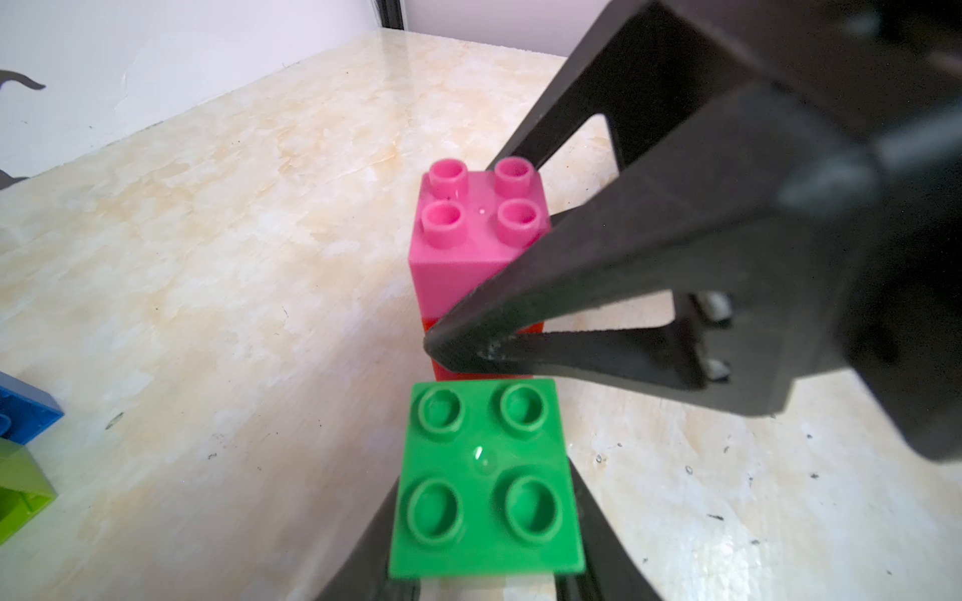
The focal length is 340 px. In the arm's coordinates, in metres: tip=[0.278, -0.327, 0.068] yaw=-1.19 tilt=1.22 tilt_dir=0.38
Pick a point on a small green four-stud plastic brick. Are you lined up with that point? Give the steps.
Small green four-stud plastic brick: at (487, 479)
Spot straight below the gripper: (485, 478)
Error right in the picture ~ 0.001 m
Error up in the picture ~ -0.011 m
Picture right, in the arm's axes = (cos(yaw), sin(yaw)) = (cos(-1.19), sin(-1.19)) = (0.372, -0.928)
Picture up, in the arm's axes = (-sin(yaw), cos(yaw)) = (0.928, 0.372)
Move = error right * picture right + error up * picture up = 0.001 * (0.372, -0.928) + (-0.011) * (0.928, 0.372) = (-0.010, -0.005) m
Target = tip + move = (0.278, -0.327) + (-0.010, -0.005) = (0.268, -0.332) m
Length of the move = sqrt((-0.010)**2 + (-0.005)**2) = 0.011 m
Lined up (within 0.02 m)? 0.011 < 0.02, so yes
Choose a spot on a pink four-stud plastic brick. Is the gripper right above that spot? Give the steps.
Pink four-stud plastic brick: at (469, 249)
Spot straight below the gripper: (485, 478)
Error right in the picture ~ -0.003 m
Error up in the picture ~ 0.028 m
Picture right, in the arm's axes = (cos(yaw), sin(yaw)) = (cos(-1.19), sin(-1.19)) = (0.372, -0.928)
Picture up, in the arm's axes = (-sin(yaw), cos(yaw)) = (0.928, 0.372)
Move = error right * picture right + error up * picture up = -0.003 * (0.372, -0.928) + 0.028 * (0.928, 0.372) = (0.025, 0.013) m
Target = tip + move = (0.278, -0.327) + (0.025, 0.013) = (0.303, -0.314) m
Length of the move = sqrt(0.025**2 + 0.013**2) = 0.028 m
Lined up (within 0.02 m)? 0.028 >= 0.02, so no
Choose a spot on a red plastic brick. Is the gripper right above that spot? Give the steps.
Red plastic brick: at (429, 321)
Spot straight below the gripper: (485, 478)
Error right in the picture ~ -0.014 m
Error up in the picture ~ 0.025 m
Picture right, in the arm's axes = (cos(yaw), sin(yaw)) = (cos(-1.19), sin(-1.19)) = (0.372, -0.928)
Picture up, in the arm's axes = (-sin(yaw), cos(yaw)) = (0.928, 0.372)
Move = error right * picture right + error up * picture up = -0.014 * (0.372, -0.928) + 0.025 * (0.928, 0.372) = (0.018, 0.022) m
Target = tip + move = (0.278, -0.327) + (0.018, 0.022) = (0.296, -0.305) m
Length of the move = sqrt(0.018**2 + 0.022**2) = 0.028 m
Lined up (within 0.02 m)? 0.028 >= 0.02, so no
